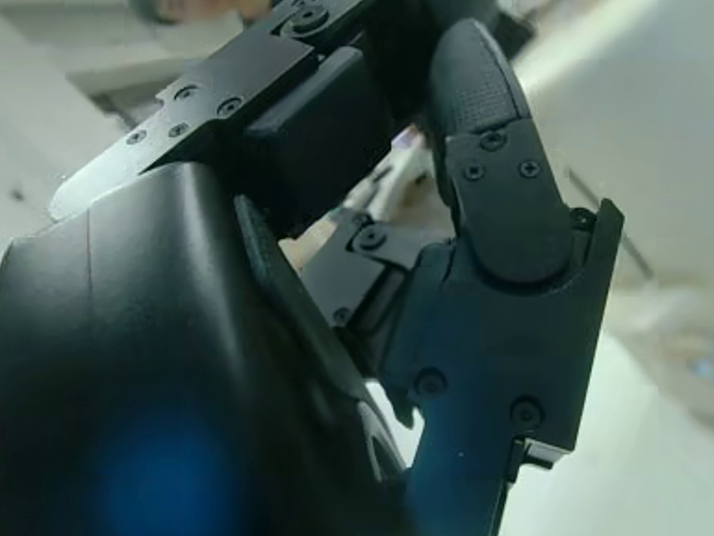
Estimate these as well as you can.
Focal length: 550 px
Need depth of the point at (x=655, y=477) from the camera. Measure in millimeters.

I'd estimate 222mm.

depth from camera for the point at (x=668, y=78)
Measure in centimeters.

It's roughly 14.0cm from the lens.

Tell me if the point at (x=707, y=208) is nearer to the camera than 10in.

yes

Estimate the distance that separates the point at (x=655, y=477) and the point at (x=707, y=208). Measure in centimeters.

Straight line: 13.2cm.

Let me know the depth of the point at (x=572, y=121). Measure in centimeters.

It's about 16.7cm away.

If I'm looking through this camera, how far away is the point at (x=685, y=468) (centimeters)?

21.6cm.

